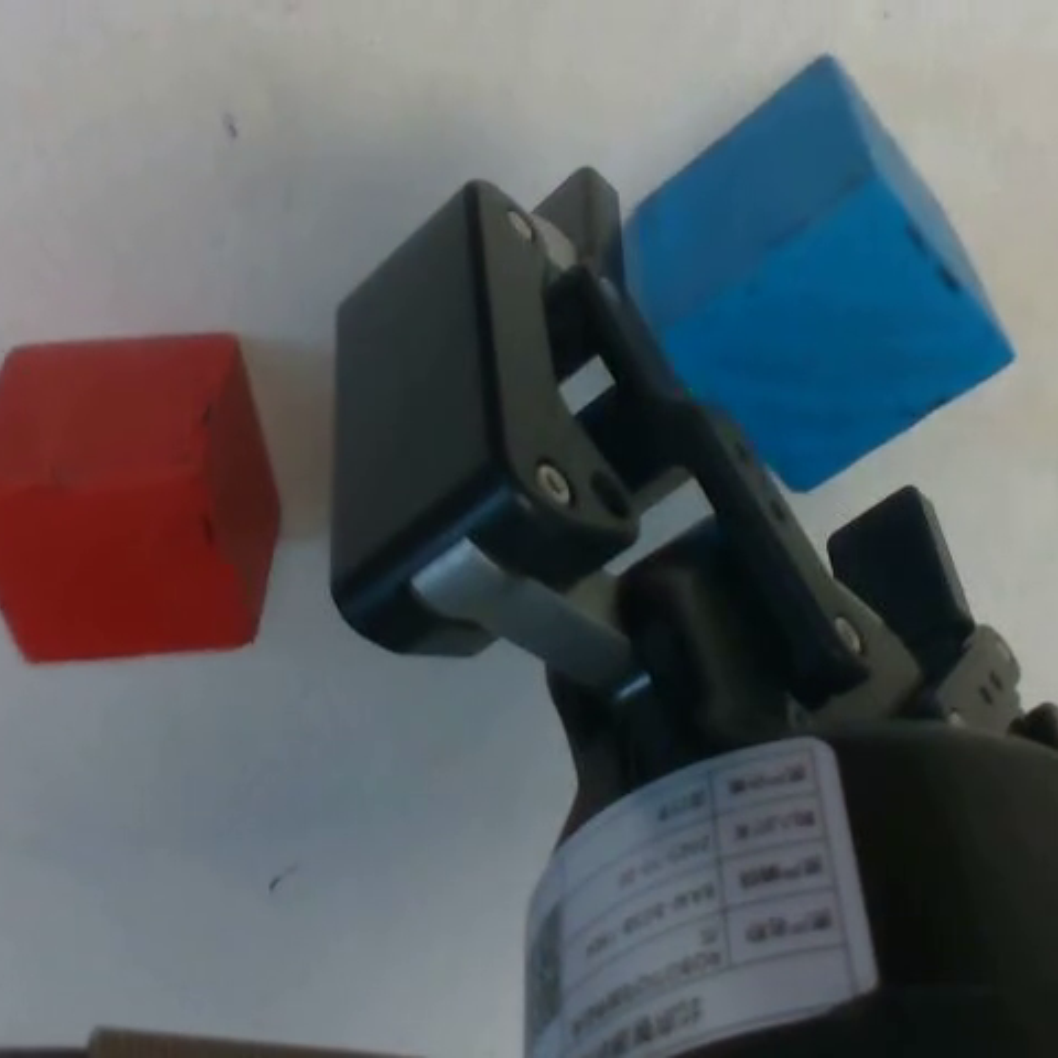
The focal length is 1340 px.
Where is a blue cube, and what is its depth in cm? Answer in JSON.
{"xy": [805, 285], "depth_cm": 23.2}
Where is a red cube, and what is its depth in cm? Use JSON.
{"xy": [111, 483], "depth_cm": 25.8}
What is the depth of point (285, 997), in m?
0.471
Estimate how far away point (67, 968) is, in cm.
45.5
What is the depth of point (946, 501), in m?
0.333
